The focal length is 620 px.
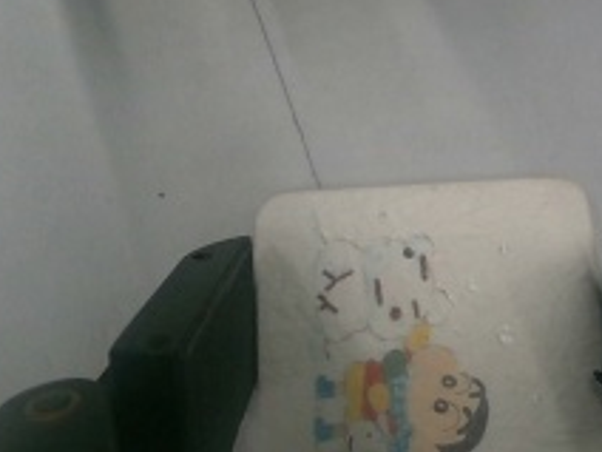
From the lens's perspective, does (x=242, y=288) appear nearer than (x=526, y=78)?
Yes

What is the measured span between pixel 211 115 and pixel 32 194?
0.035 m

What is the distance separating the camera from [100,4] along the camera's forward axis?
0.128 meters

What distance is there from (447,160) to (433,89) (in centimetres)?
1.4

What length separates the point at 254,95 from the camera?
11.9 centimetres

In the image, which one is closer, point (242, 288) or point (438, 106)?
point (242, 288)

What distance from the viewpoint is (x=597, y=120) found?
0.359ft

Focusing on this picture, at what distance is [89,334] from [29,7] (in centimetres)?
6.7

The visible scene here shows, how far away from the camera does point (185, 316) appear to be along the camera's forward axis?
0.072m

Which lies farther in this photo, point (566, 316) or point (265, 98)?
point (265, 98)

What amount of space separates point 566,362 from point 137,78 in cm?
9.2

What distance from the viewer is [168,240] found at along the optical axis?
0.114m

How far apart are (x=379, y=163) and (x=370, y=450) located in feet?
0.169

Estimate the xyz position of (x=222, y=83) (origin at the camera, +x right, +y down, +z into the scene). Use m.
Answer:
(-0.014, -0.027, 0.120)

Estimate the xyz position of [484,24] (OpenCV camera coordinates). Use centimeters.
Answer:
(3.6, -3.9, 11.7)

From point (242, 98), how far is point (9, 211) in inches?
1.84

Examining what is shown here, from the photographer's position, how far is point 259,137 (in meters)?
0.117

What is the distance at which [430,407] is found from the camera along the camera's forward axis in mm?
84

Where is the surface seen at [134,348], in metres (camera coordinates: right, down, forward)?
(-0.017, 0.013, 0.066)

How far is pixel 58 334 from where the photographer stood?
0.366 ft

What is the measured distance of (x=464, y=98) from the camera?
0.114 metres
